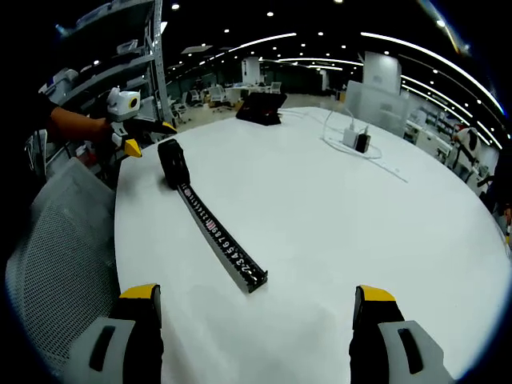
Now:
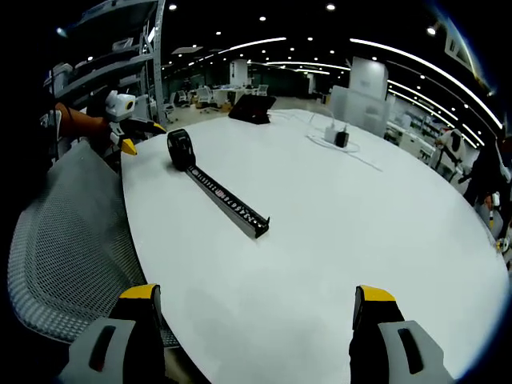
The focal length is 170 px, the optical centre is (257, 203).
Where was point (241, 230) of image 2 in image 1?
[232, 276]
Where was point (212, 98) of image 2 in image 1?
[225, 96]
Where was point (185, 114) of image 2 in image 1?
[197, 113]
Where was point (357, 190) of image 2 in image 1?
[381, 212]
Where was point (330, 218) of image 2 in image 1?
[348, 255]
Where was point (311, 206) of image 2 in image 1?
[325, 239]
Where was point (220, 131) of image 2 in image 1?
[224, 135]
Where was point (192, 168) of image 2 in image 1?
[185, 186]
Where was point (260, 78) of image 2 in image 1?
[273, 76]
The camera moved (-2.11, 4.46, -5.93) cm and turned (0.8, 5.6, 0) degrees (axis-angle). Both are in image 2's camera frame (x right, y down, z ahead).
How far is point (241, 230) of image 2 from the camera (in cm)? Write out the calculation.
Match in image 1: (232, 276)
Lens distortion: too large to triangulate
Depth by eye ≈ 22.6 cm
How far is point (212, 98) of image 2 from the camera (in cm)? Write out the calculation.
Match in image 1: (225, 96)
Lens distortion: too large to triangulate
Depth by eye ≈ 388.6 cm
